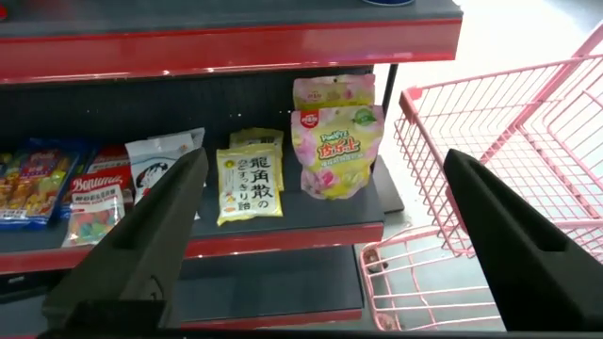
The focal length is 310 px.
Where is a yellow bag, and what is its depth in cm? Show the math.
Pixel: (250, 199)
Edge pixels: (218, 186), (276, 181)
Apparent size = √((276 − 218)² + (186 − 181)²) = 58 px
Actual size ≈ 12.2 cm
Depth = focal length × actual size / apparent size = 310 × 12.2 / 58 = 65.2 cm
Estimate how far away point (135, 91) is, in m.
0.68
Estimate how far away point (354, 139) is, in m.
0.58
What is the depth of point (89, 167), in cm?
71.2
